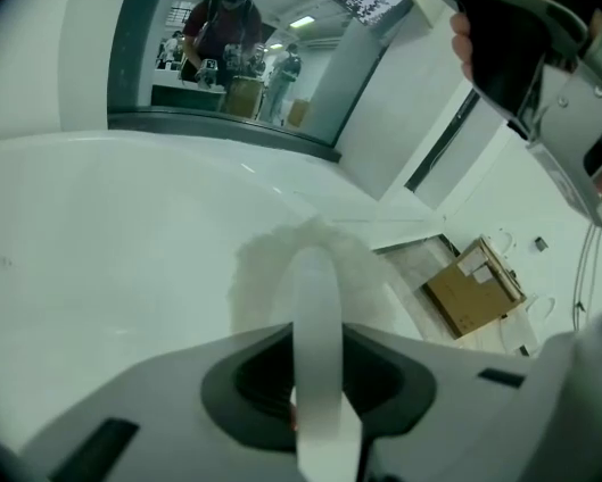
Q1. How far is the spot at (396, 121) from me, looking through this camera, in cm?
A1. ~46.8 centimetres

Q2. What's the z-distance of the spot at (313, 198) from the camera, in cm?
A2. ~44.1 centimetres

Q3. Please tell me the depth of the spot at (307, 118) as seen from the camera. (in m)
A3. ~0.816 metres

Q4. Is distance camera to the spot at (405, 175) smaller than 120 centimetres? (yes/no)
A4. yes

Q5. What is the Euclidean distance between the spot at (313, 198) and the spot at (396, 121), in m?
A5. ~0.427 metres

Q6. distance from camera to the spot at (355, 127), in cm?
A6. ~61.0 centimetres

